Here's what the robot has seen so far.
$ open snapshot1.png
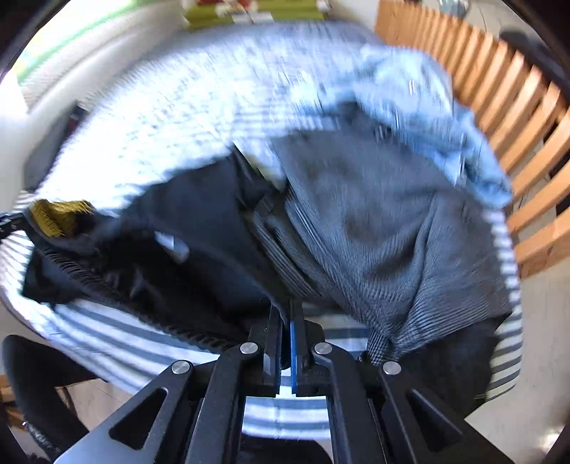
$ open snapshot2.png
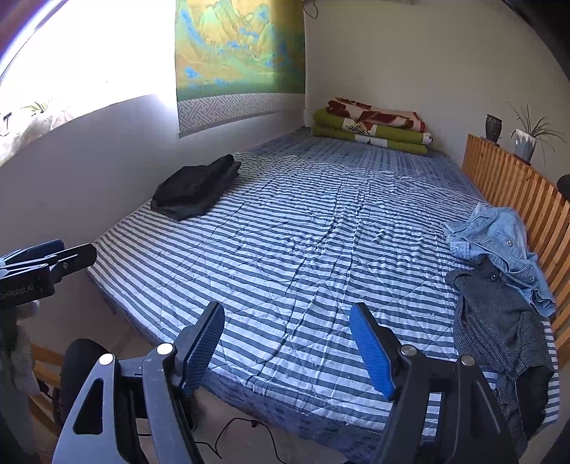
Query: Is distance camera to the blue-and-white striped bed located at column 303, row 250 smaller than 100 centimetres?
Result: yes
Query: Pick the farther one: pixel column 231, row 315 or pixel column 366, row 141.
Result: pixel column 366, row 141
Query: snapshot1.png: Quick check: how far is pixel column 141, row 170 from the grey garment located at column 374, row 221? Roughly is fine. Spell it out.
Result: thirty-two centimetres
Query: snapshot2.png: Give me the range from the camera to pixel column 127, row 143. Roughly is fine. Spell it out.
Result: fifty-nine centimetres
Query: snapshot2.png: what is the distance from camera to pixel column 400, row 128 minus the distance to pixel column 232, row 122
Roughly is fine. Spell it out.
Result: twenty-one centimetres
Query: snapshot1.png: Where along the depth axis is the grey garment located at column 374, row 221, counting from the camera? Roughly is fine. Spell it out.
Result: eighteen centimetres
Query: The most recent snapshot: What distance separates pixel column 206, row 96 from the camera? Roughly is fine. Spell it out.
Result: eighty centimetres
